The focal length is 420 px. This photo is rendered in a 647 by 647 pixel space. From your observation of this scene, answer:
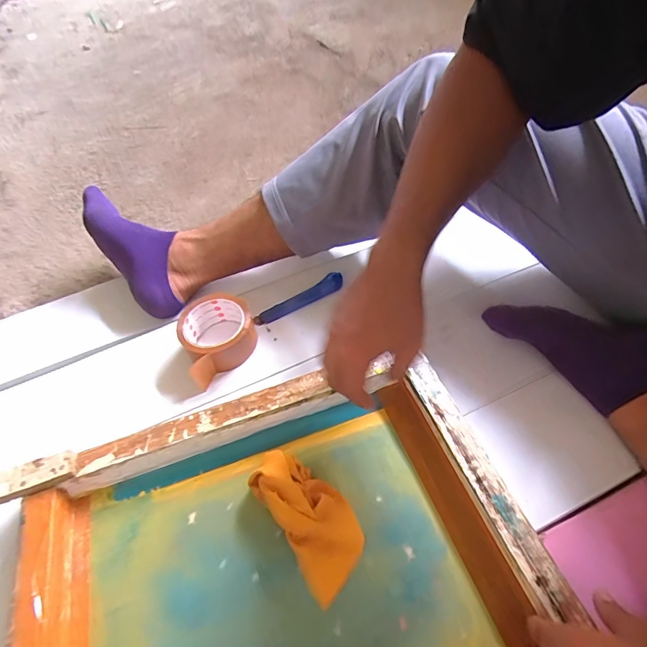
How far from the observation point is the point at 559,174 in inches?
18.09

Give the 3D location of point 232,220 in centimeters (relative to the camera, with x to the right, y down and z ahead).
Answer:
(-12.5, -14.2, 57.4)

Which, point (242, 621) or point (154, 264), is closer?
point (242, 621)

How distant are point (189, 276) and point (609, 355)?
542mm

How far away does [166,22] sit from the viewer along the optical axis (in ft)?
4.554

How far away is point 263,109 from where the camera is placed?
1018 millimetres

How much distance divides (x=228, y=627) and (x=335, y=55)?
1.288 metres

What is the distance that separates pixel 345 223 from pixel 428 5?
1378 mm

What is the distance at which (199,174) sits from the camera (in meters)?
0.848

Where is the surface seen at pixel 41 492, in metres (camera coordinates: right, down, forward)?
(-0.286, 0.172, 0.422)

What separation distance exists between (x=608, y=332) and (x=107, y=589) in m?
0.594

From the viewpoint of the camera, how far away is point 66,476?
1.410ft

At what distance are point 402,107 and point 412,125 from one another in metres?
0.024

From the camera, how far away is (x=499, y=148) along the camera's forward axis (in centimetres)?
40.1

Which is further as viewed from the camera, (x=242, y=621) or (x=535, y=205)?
(x=535, y=205)

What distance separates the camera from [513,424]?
477 mm

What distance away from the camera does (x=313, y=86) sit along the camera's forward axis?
3.521ft

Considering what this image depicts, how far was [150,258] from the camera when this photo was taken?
0.585 m

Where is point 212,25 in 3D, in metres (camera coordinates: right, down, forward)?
(-0.379, -1.015, 1.417)

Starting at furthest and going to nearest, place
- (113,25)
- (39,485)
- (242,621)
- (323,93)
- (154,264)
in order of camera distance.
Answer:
(113,25), (323,93), (154,264), (39,485), (242,621)

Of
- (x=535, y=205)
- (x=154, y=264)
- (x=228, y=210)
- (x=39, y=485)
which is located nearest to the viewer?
(x=39, y=485)

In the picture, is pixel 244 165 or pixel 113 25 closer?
pixel 244 165

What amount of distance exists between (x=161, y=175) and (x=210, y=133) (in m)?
0.175
